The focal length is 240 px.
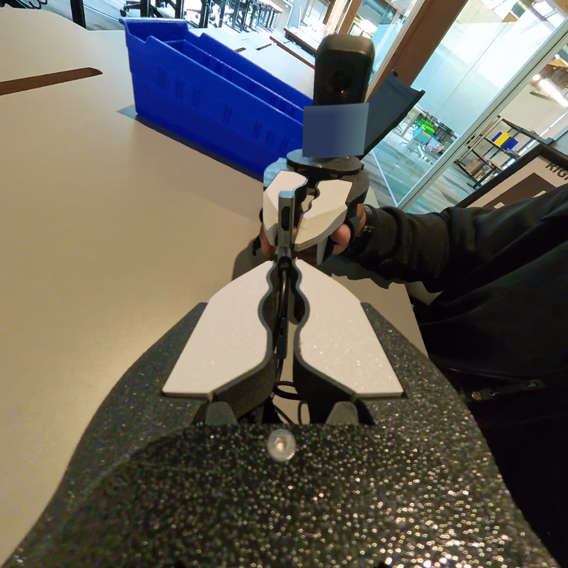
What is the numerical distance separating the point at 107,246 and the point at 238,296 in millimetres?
185

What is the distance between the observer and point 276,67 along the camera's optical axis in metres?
1.358

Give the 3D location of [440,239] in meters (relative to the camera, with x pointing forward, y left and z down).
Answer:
(0.361, -0.237, -0.068)

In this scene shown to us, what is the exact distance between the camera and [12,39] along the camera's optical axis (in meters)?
0.346

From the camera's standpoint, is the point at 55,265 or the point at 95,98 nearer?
the point at 55,265

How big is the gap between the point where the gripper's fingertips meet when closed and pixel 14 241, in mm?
212

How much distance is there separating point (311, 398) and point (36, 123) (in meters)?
0.407

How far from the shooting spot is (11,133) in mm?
244

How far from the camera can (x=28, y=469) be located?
122 mm

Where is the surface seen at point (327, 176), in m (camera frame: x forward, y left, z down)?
(0.218, -0.040, -0.098)

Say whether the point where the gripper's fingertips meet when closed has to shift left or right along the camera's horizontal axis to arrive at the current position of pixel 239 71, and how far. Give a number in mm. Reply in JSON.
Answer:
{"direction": "left", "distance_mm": 87}

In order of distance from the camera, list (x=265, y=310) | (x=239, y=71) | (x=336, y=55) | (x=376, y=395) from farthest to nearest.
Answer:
(x=239, y=71) > (x=336, y=55) > (x=265, y=310) > (x=376, y=395)

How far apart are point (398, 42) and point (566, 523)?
6.106ft

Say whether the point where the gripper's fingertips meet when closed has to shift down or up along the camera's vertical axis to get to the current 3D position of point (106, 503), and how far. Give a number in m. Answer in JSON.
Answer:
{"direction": "down", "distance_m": 0.048}

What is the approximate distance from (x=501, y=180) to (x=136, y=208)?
0.923m

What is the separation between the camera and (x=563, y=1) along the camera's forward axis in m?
2.718

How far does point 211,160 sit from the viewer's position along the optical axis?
0.379 m

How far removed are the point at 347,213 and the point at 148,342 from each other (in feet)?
0.616

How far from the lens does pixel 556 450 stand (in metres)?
0.206

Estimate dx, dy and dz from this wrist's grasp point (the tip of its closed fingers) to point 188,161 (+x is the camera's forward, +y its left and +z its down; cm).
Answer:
(20.7, 14.0, -17.1)

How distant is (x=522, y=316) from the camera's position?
27.1 cm

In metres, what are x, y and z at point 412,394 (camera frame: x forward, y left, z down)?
(0.064, -0.035, 0.030)

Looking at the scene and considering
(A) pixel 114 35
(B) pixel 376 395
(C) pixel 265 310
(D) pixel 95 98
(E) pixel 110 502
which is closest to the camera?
(E) pixel 110 502

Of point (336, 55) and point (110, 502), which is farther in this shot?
point (336, 55)

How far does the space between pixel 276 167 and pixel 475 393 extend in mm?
338

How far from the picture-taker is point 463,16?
292.9cm

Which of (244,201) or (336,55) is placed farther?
(244,201)
